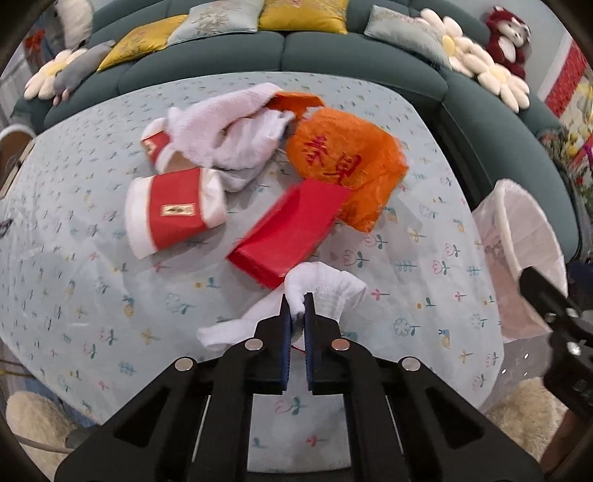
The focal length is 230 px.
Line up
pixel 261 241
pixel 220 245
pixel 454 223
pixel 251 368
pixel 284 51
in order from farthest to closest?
pixel 284 51 → pixel 454 223 → pixel 220 245 → pixel 261 241 → pixel 251 368

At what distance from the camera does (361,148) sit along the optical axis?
18.0 centimetres

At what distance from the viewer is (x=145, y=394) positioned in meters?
0.045

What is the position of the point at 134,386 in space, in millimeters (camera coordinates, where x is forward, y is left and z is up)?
(126, 138, -124)

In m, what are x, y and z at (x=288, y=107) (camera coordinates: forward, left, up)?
(0.228, 0.010, 0.152)

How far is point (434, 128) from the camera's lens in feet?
2.823

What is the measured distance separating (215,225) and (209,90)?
0.998 ft

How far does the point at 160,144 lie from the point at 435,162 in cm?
35.0

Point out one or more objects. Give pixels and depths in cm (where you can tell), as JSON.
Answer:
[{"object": "orange plastic bag", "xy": [345, 163], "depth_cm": 19.0}, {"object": "pale floral cloth", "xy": [74, 260]}, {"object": "crumpled white tissue", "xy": [326, 287], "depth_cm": 13.6}, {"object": "bin", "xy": [526, 245]}, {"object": "red box", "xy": [291, 232], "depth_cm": 15.6}, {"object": "red-and-white paper cup", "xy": [172, 215], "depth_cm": 16.5}]

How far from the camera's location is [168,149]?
0.190 metres

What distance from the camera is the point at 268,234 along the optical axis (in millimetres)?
158

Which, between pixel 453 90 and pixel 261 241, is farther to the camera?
pixel 453 90

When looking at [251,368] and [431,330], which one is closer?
[251,368]

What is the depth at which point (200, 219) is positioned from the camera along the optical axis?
17.2 centimetres

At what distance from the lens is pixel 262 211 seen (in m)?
0.211

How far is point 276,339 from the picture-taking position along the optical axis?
0.082m

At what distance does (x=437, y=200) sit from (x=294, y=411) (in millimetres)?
266

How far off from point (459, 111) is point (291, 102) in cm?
80.5
